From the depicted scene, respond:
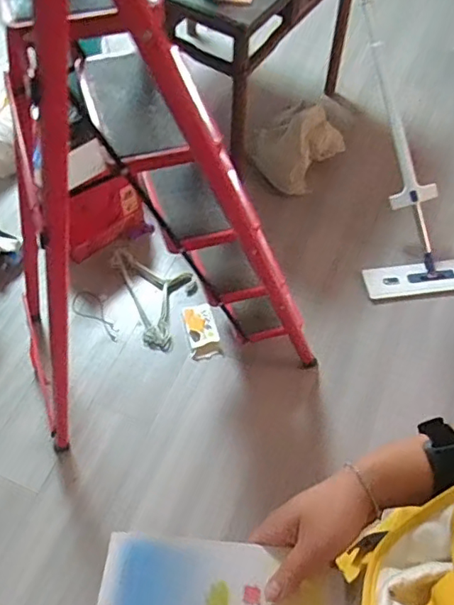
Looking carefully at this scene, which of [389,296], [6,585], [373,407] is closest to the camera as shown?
[6,585]

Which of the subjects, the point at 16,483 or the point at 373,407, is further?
the point at 373,407

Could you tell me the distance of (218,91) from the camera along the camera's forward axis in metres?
1.723

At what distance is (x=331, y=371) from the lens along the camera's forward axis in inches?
65.87

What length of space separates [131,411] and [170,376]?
0.161 metres

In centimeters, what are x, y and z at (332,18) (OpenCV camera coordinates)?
(35.4, -95.6, 188.7)

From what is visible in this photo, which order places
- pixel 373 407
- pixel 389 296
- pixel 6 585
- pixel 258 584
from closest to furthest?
pixel 258 584
pixel 6 585
pixel 373 407
pixel 389 296

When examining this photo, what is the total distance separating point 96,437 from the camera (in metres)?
1.561

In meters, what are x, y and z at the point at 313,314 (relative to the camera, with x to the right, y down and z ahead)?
(0.281, 0.041, 1.756)

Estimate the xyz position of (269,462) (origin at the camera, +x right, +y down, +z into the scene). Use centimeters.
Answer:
(13.0, 48.8, 161.2)

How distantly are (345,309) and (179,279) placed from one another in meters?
0.602

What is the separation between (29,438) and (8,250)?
0.644m

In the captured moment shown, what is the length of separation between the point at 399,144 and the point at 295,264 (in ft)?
1.787

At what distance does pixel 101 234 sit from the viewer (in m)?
1.755

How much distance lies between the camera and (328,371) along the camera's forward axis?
5.486 feet

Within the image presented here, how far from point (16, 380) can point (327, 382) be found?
940mm

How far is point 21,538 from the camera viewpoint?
143.3 centimetres

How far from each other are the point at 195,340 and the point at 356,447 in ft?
1.935

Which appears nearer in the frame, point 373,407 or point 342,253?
point 373,407

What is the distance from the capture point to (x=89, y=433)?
5.126ft

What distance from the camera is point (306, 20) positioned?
6.215ft

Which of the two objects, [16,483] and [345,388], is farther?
[345,388]

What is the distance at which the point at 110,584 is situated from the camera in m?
0.425
